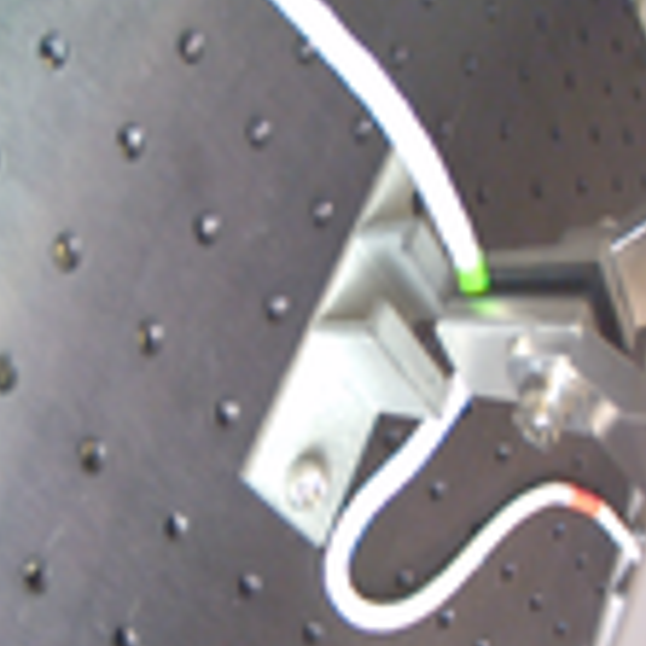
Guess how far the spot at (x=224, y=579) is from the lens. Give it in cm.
14.9 cm

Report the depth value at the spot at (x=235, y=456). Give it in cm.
15.2 cm

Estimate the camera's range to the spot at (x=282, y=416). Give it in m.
0.156 m

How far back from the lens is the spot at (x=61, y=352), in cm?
12.7 cm

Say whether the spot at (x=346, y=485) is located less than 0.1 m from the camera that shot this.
no

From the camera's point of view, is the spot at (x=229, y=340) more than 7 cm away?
yes

